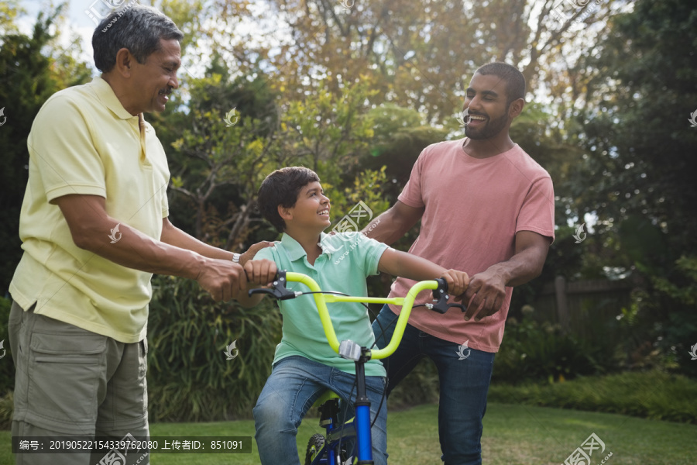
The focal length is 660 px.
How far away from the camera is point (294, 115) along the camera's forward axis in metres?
7.23

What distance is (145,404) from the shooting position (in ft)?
8.53

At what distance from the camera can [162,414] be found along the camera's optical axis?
666 cm

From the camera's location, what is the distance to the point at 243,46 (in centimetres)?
1648

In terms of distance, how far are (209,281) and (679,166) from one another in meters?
9.59

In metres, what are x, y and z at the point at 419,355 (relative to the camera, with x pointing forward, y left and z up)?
(3.15, -0.34, -0.59)

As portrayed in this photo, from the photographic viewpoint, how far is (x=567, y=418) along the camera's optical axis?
7629 mm

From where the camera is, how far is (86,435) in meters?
2.16

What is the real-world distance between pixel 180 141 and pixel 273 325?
2.32 m

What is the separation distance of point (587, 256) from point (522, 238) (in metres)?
11.6

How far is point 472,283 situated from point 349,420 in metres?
0.68

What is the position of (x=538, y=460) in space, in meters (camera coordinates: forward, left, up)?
(5.57, -1.61, -1.93)

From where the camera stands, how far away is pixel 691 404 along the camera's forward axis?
720 cm

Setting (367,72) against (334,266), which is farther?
(367,72)

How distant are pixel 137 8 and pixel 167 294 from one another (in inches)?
204

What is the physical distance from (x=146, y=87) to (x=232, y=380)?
4.98 meters

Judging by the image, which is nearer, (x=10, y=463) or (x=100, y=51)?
(x=100, y=51)

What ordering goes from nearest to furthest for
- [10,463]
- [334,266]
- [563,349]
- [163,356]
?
[334,266] < [10,463] < [163,356] < [563,349]

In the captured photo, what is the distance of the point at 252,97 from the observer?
9891 millimetres

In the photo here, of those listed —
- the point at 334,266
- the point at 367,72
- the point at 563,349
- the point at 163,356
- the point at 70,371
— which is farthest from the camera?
the point at 367,72

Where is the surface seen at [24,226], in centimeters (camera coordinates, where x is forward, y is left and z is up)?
(222, 109, 2)

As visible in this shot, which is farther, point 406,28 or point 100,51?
point 406,28

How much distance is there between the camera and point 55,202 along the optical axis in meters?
2.09
